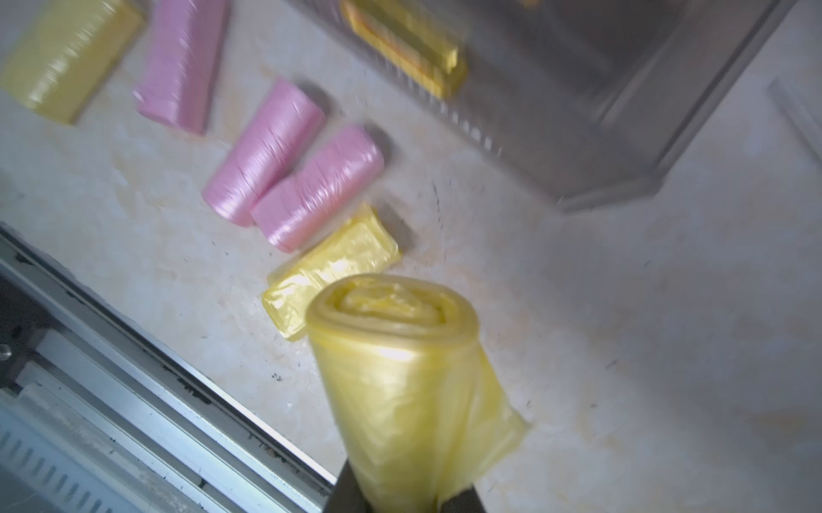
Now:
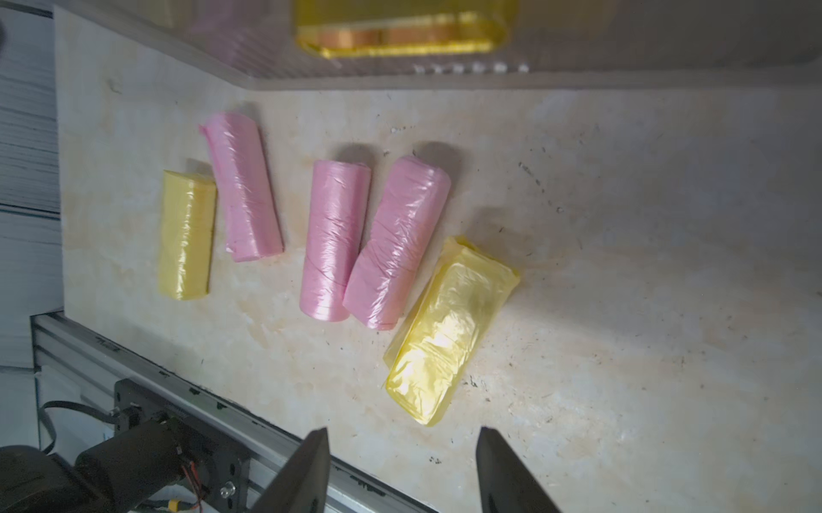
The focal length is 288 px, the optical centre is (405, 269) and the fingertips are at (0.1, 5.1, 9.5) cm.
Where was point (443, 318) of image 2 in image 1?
[336, 260]
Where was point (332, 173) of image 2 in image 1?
[293, 98]
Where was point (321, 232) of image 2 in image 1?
[259, 140]
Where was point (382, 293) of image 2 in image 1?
[294, 219]
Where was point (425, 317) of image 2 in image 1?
[322, 254]
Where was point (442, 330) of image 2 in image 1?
[332, 269]
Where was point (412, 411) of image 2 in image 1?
[278, 323]
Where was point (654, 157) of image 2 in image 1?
[503, 224]
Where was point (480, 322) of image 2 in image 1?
[362, 275]
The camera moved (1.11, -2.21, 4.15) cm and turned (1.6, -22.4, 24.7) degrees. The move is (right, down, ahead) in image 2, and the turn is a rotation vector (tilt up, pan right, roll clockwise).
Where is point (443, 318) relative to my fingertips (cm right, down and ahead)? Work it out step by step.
Same point in image 1: (336, 260)
Lens distortion: small, but non-square pixels can throw off triangulation
Estimated depth ≈ 16.0 cm
Right of the camera ≈ 2.1 cm
Down from the camera ≈ 2.5 cm
From the fingertips = (right, down, depth) - fingertips = (2.1, 2.5, 16.0) - (0.1, 5.1, 9.5) = (2.0, -2.6, 6.5) cm
Would closing now pinch that exact spot? no
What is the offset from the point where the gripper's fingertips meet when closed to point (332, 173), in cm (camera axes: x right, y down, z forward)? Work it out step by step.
Same point in image 1: (293, 98)
Lens distortion: small, but non-square pixels can throw off triangulation
Estimated depth ≈ 18.0 cm
Right of the camera ≈ -4.5 cm
Down from the camera ≈ -5.6 cm
From the fingertips = (right, down, depth) - fingertips = (-4.5, -5.6, 18.0) - (0.1, 5.1, 9.5) = (-4.6, -10.7, 8.5) cm
Would closing now pinch that exact spot? no
